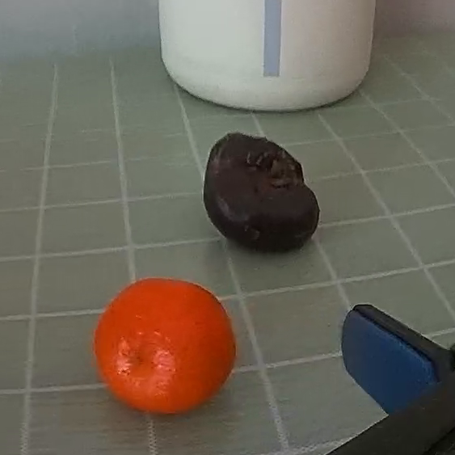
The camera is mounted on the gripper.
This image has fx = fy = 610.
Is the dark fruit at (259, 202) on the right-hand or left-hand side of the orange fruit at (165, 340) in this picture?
right
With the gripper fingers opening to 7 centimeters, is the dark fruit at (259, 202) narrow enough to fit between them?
Yes.
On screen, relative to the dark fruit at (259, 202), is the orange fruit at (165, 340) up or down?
down
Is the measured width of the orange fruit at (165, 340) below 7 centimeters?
Yes.
